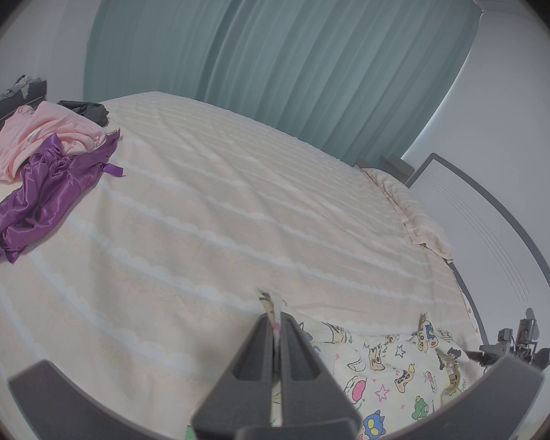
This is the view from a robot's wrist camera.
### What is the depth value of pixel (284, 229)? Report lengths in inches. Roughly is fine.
About 12 inches from the camera.

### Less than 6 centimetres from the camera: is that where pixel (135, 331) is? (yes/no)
no

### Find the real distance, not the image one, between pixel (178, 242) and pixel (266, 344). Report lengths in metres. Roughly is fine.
I get 0.18 metres.

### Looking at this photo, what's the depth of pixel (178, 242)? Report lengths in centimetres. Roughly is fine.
About 20 centimetres.

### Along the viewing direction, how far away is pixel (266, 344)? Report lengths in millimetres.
62 millimetres from the camera.

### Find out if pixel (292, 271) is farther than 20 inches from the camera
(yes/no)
no

